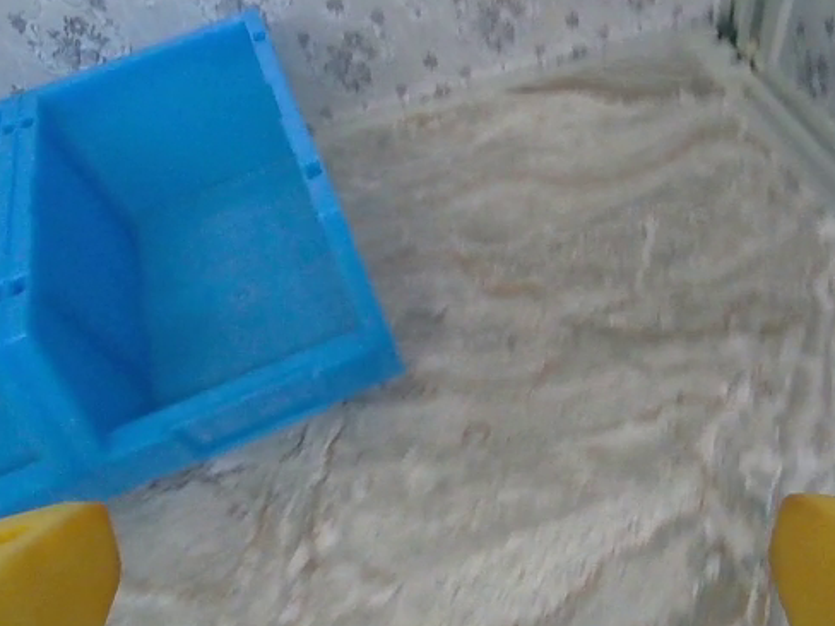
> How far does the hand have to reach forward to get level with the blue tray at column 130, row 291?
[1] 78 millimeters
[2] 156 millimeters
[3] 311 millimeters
[3]
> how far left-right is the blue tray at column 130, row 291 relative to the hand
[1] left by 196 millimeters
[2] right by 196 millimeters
[1]
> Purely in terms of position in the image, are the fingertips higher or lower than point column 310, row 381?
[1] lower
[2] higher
[1]
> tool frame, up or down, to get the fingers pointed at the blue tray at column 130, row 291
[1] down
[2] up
[1]
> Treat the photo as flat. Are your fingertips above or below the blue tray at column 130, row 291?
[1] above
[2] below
[2]
